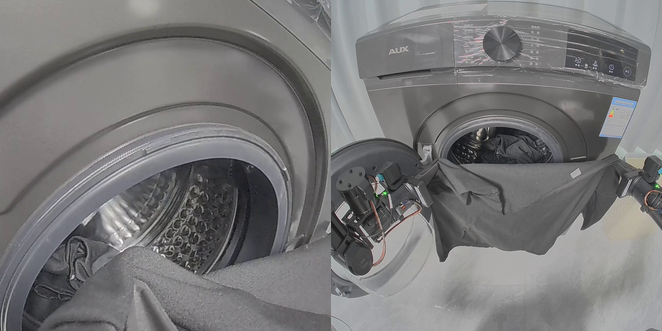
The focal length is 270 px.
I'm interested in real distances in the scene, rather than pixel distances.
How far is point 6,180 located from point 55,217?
3.7 centimetres

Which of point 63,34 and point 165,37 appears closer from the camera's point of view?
point 63,34

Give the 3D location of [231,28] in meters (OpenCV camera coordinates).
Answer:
(0.047, -0.089, 0.168)

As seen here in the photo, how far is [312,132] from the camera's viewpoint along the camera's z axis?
28.8 centimetres

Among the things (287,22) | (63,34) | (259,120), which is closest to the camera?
(63,34)

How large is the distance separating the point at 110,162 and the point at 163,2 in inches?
3.86

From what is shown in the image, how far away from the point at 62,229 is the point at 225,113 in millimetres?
144

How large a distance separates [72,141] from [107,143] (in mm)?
22

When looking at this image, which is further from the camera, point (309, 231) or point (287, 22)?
point (309, 231)

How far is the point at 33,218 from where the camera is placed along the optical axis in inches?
5.76

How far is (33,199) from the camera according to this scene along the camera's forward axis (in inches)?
5.70

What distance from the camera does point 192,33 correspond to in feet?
0.52

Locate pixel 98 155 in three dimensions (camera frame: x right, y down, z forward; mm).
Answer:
(-40, -6, 158)

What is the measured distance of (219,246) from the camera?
416mm

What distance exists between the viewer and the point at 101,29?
0.405ft

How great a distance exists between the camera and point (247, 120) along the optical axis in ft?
0.74

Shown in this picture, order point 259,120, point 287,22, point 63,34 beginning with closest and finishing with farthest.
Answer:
1. point 63,34
2. point 287,22
3. point 259,120

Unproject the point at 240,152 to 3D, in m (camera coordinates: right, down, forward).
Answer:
(0.061, -0.010, 0.222)

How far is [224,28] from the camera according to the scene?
0.542 ft

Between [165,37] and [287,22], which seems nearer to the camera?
[165,37]

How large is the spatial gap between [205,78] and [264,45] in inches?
2.24

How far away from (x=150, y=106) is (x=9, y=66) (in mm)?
88

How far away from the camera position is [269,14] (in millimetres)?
183
